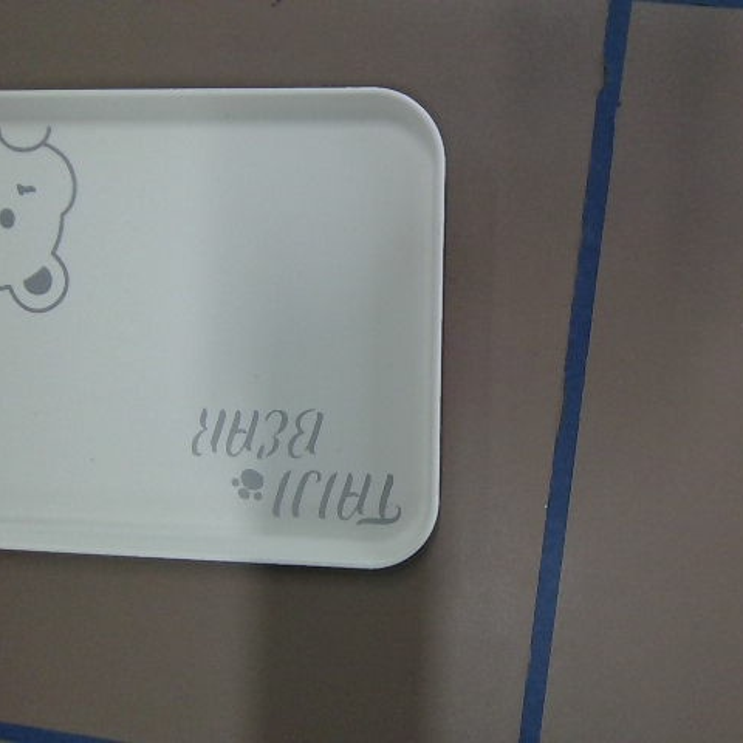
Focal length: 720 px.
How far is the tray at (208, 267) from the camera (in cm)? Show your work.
Physical size ≈ 22.8 cm
Opposite edges: (208, 90), (208, 559)
Apparent size = 559 − 90 = 469 px
Distance = focal length × physical size ÷ apparent size = 720 × 22.8 ÷ 469 = 35.0 cm
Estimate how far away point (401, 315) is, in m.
0.34
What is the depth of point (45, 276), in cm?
35.6
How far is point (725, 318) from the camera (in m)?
0.33
